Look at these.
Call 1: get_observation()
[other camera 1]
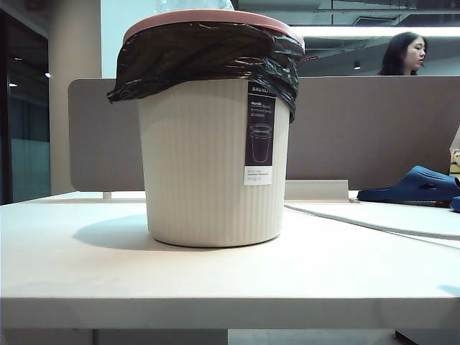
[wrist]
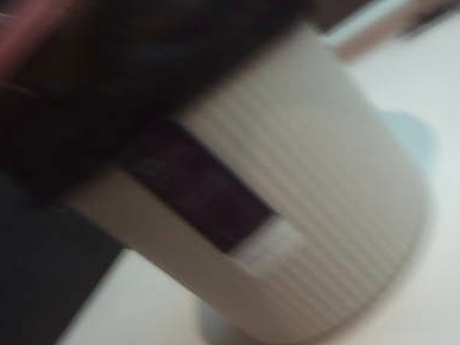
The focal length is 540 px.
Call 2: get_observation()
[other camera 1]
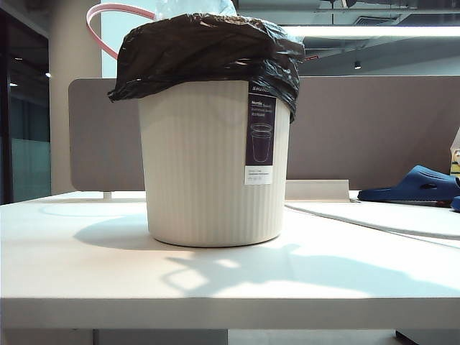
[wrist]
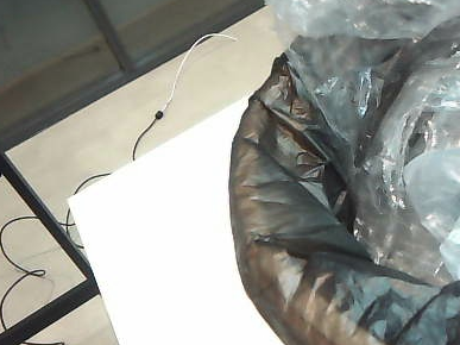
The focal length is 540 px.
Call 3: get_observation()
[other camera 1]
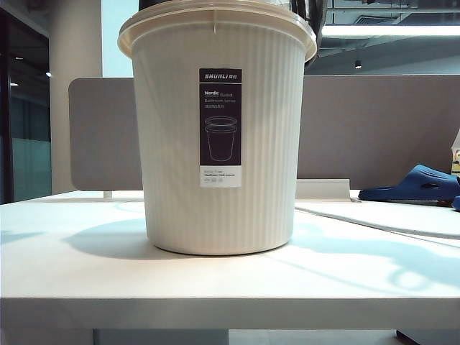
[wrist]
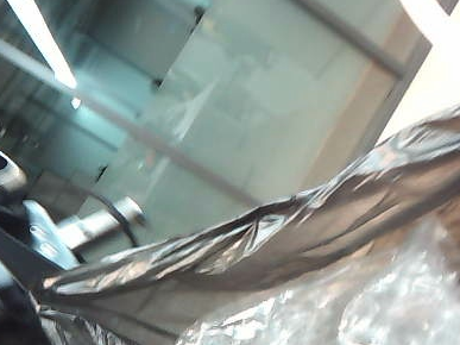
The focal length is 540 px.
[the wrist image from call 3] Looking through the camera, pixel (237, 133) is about 2.886 metres away.
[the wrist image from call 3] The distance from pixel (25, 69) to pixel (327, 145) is 1.601 metres.
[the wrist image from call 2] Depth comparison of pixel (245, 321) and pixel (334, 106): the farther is pixel (245, 321).
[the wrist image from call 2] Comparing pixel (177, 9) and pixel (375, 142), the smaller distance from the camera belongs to pixel (375, 142).
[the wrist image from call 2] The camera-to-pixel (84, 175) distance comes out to 2.285 metres.
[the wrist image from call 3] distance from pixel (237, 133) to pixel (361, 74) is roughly 0.774 metres
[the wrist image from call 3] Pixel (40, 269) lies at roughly 0.273 metres from the camera.
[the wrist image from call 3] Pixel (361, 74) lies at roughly 2.993 metres from the camera.
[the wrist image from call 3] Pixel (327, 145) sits 2.970 metres from the camera.
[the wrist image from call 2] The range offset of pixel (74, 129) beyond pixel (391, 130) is 2.409 metres.
